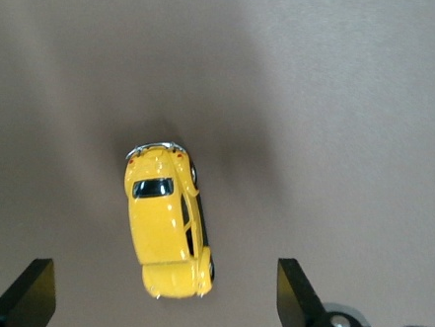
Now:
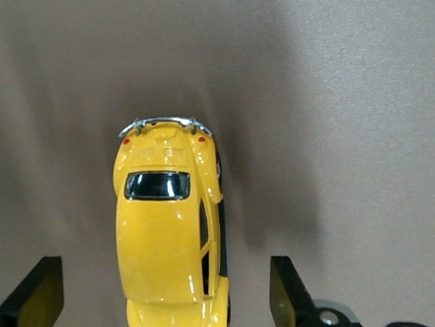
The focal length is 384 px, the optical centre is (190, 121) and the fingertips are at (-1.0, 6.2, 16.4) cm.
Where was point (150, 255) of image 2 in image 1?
[153, 235]
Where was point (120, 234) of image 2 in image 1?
[133, 223]
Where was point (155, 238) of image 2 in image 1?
[155, 222]
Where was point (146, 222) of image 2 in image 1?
[148, 213]
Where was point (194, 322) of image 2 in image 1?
[187, 277]
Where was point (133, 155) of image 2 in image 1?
[136, 170]
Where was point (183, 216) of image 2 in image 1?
[171, 206]
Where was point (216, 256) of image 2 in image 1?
[197, 231]
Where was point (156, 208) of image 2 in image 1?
[154, 203]
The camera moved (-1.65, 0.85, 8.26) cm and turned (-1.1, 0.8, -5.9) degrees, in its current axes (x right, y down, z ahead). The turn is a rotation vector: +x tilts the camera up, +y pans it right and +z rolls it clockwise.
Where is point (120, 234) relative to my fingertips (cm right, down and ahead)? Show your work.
Match in image 1: (133, 223)
Lens distortion: small
Corrected for the turn = (133, 223) rotated by (1.1, -0.8, 5.9) degrees = (118, 209)
Shift in y = 209 - 234 = -25 px
Pixels from centre = 209 - 121 = 88 px
Depth = (focal length · move down - pixels from centre · move ahead) / shift = (384 · 0.85 - 88 · 8.26) / (-25) = (326.4 - 726.88) / (-25) = -400.48 / (-25) = 16.0 cm
Right of the camera = (x - centre x) · depth / focal length = (120 - 190) · 16.0 / 384 = -2.9 cm
Down from the camera = (y - centre y) · depth / focal length = (234 - 121) · 16.0 / 384 = 4.7 cm
Offset = (right, down, depth) - fingertips = (-2.9, 4.7, 16.0) - (-1.0, 6.2, 16.4) = (-1.9, -1.5, -0.4) cm
Between the fingers? maybe
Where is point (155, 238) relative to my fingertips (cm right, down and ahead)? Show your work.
Match in image 1: (155, 222)
Lens distortion: small
Corrected for the turn = (155, 222) rotated by (1.1, -0.8, 5.9) degrees = (140, 210)
Shift in y = 210 - 238 = -28 px
Pixels from centre = 210 - 121 = 89 px
Depth = (focal length · move down - pixels from centre · move ahead) / shift = (384 · 0.85 - 89 · 8.26) / (-28) = (326.4 - 735.14) / (-28) = -408.74 / (-28) = 14.6 cm
Right of the camera = (x - centre x) · depth / focal length = (155 - 190) · 14.6 / 384 = -1.3 cm
Down from the camera = (y - centre y) · depth / focal length = (238 - 121) · 14.6 / 384 = 4.4 cm
Offset = (right, down, depth) - fingertips = (-1.3, 4.4, 14.6) - (-1.0, 6.2, 16.4) = (-0.3, -1.8, -1.8) cm
Between the fingers? no
